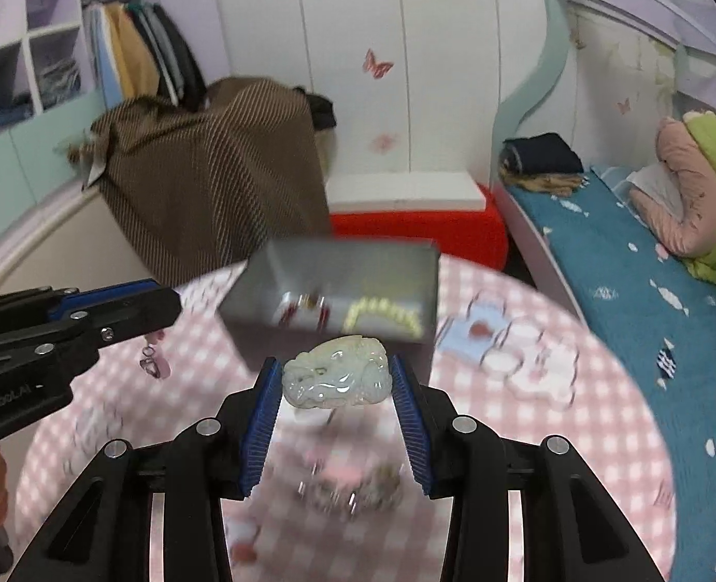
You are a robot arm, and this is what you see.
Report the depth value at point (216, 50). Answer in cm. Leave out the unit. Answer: 98.1
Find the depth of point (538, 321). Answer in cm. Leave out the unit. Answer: 25.5
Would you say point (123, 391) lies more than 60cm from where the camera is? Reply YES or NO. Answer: NO.
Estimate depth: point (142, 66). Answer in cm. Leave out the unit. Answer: 69.5
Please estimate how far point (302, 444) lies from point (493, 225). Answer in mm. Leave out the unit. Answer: 1149
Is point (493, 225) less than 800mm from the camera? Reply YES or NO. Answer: NO.
